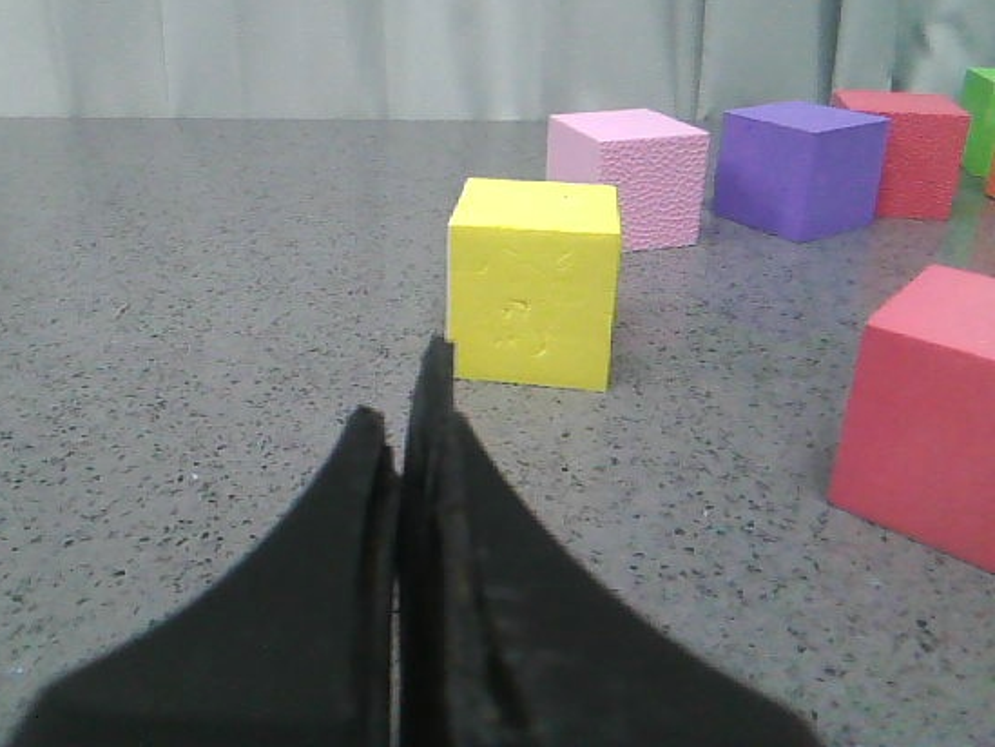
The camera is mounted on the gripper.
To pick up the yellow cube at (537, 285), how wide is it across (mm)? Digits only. 60
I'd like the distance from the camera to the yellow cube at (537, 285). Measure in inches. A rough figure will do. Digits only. 12
